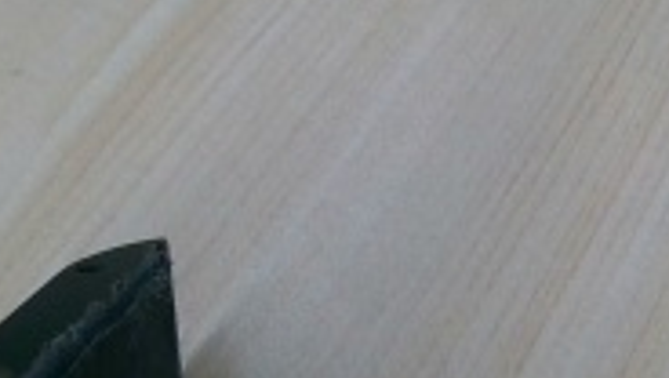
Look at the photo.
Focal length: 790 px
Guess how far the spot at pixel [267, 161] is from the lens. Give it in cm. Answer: around 12.3 centimeters
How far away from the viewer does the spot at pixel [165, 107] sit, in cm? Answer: around 13.0 centimeters
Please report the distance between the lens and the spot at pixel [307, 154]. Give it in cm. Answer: around 12.3 centimeters
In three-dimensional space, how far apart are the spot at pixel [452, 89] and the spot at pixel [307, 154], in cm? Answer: around 2.6 centimeters
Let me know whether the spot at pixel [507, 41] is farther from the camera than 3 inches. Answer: yes
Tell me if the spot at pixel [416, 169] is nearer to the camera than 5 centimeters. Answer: no
